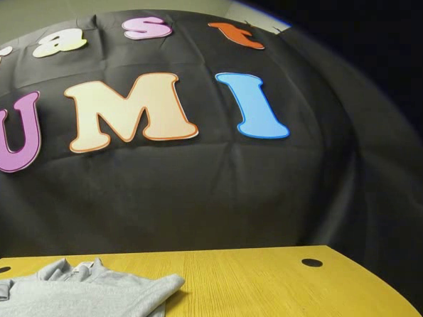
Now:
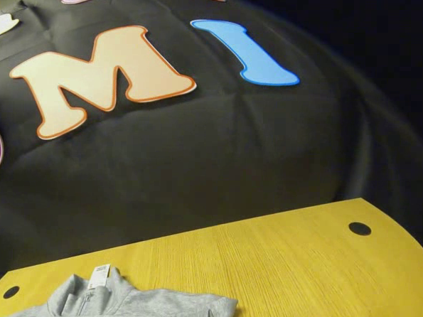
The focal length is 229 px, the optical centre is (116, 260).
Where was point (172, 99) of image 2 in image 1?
[176, 141]
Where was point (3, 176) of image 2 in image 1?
[30, 174]
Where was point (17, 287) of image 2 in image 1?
[9, 267]
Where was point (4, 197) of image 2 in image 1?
[24, 191]
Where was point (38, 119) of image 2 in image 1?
[73, 135]
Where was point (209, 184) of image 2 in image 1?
[188, 214]
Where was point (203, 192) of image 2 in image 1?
[182, 220]
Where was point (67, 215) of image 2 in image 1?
[70, 218]
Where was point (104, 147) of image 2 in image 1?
[116, 170]
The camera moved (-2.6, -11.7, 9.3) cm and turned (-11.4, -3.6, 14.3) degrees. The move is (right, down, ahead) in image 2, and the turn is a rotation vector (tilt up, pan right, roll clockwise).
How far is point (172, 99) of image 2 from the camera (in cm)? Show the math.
Match in image 1: (176, 141)
Lens distortion: too large to triangulate
Estimated depth ≈ 34.1 cm
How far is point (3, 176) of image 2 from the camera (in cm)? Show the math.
Match in image 1: (30, 174)
Lens distortion: too large to triangulate
Estimated depth ≈ 52.8 cm
